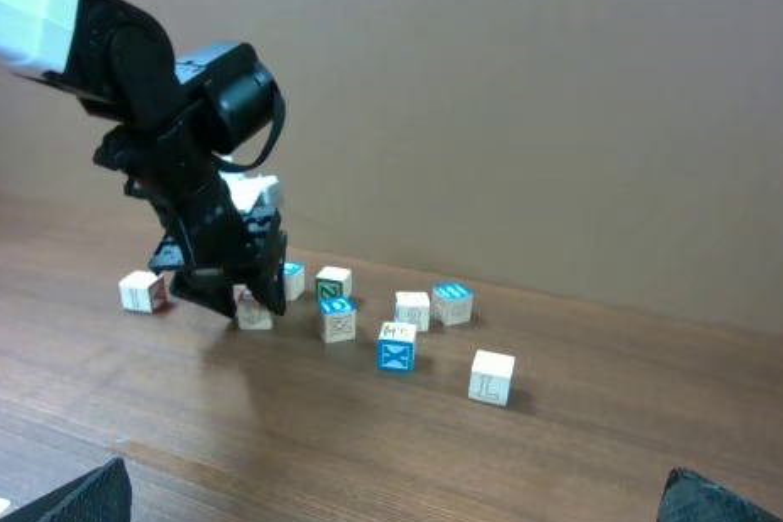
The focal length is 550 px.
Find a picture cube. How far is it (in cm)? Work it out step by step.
Location: (492, 365)
Edges: (486, 401), (495, 353)
Apparent size = sqrt((495 - 486)**2 + (401 - 353)**2) = 49 px
Real size ~ 3.8 cm
Distance = focal length * real size / apparent size = 550 * 3.8 / 49 = 42.7 cm
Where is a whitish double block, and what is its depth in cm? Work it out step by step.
Location: (339, 309)
Edges: (336, 298), (339, 340)
Apparent size = sqrt((339 - 336)**2 + (340 - 298)**2) = 42 px
Real size ~ 3.9 cm
Distance = focal length * real size / apparent size = 550 * 3.9 / 42 = 51.1 cm
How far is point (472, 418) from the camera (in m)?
0.41
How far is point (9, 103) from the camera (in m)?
0.78
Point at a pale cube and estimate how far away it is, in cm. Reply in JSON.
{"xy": [413, 301], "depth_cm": 52.4}
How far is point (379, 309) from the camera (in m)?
0.56
